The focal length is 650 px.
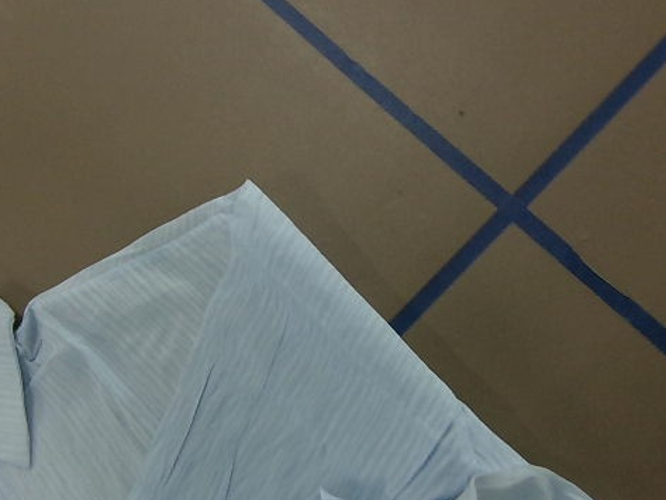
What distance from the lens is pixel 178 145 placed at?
39.6cm

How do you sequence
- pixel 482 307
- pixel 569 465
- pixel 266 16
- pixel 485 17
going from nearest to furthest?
pixel 569 465, pixel 482 307, pixel 485 17, pixel 266 16

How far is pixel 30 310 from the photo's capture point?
0.399 m

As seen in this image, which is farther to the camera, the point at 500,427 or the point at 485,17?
the point at 485,17

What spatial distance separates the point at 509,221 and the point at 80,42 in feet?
0.994

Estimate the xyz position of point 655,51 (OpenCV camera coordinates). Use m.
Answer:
(0.161, -0.099, 0.332)

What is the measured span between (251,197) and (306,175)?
1.33 inches

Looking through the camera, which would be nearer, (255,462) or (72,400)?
(255,462)

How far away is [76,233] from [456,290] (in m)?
0.235

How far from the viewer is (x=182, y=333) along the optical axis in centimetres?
36.7

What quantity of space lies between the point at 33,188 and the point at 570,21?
336 millimetres

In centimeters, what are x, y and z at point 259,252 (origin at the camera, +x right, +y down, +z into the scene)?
(-4.1, 0.2, 35.9)

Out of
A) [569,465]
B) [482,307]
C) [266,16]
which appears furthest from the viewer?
[266,16]

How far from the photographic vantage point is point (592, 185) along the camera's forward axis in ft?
1.071

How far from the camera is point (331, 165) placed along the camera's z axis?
366mm

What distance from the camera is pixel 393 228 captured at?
349mm

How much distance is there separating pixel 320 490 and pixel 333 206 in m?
0.149

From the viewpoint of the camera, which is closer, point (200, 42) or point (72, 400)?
point (72, 400)

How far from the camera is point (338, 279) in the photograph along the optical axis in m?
0.340

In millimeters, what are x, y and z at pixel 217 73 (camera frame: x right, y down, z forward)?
(-71, -108, 400)

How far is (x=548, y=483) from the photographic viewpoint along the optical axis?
25.6cm

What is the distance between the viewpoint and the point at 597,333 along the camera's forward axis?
310mm

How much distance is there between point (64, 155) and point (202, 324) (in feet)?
0.502
